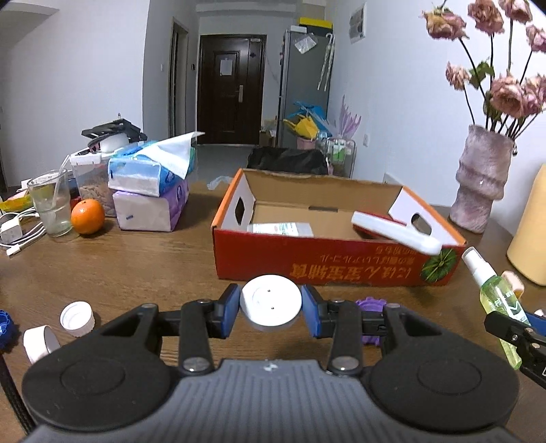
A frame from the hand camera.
Which is further off, the dark door at pixel 232,89 or the grey fridge at pixel 304,85? -> dark door
Check if the point at 410,329 is closer to camera than the point at 474,309. -> yes
Is the point at 187,89 nearer to the camera than the point at 322,107, or the other way round? -> point at 322,107
Estimate how far from the lens the point at 435,226 is. [meters] Digits only. -> 0.35
How far from the camera would you say the point at 330,14 is, in meters? Digits only. -> 2.37
Range to the point at 430,152, in meters? Digits only. -> 1.01
How much is the distance from the dark door at pixel 232,89 to the grey fridge at pixel 304,85, in meters? Digits only. -> 2.04
Between the point at 330,14 and the point at 322,107, what's the distance, in meters? Digits only. -> 1.37
